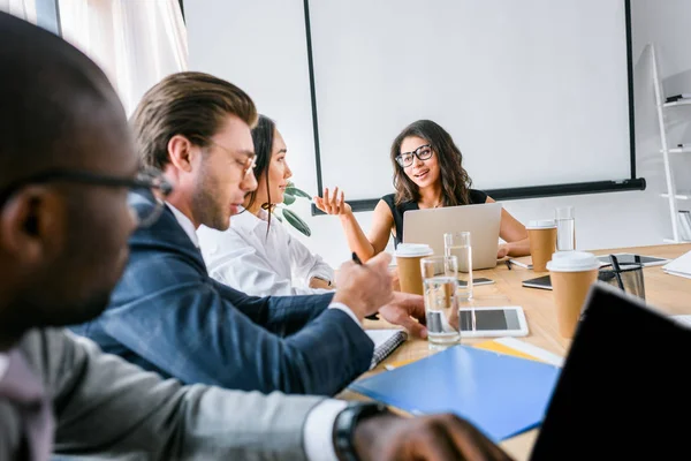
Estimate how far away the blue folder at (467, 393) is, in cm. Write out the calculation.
Opposite edges: (355, 381), (540, 424)
Real size: about 28.1 cm
Size in pixels = sqrt((540 - 355)^2 + (424 - 381)^2) = 190 px
Focal length: about 520 px
Distance = focal length * real size / size in pixels = 520 * 28.1 / 190 = 76.9 cm
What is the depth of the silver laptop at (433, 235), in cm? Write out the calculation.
Opposite edges: (403, 235), (499, 235)
Real size: about 32.5 cm
Size in pixels = 499 - 403 = 96 px
Distance = focal length * real size / size in pixels = 520 * 32.5 / 96 = 176.0 cm
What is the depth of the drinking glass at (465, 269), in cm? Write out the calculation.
Opposite edges: (460, 231), (462, 301)
Real size: about 18.0 cm
Size in pixels = sqrt((462 - 460)^2 + (301 - 231)^2) = 70 px
Distance = focal length * real size / size in pixels = 520 * 18.0 / 70 = 133.7 cm
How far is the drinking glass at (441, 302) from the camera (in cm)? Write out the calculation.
Opposite edges: (438, 257), (444, 346)
Real size: about 17.1 cm
Size in pixels = sqrt((444 - 438)^2 + (346 - 257)^2) = 89 px
Distance = focal length * real size / size in pixels = 520 * 17.1 / 89 = 99.9 cm
